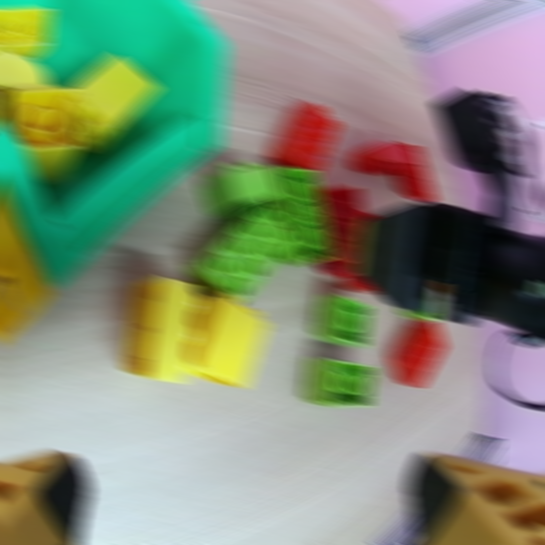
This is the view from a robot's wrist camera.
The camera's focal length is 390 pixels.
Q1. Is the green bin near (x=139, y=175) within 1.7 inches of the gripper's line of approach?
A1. nope

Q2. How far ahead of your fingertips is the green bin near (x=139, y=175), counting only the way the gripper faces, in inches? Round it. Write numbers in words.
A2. five inches

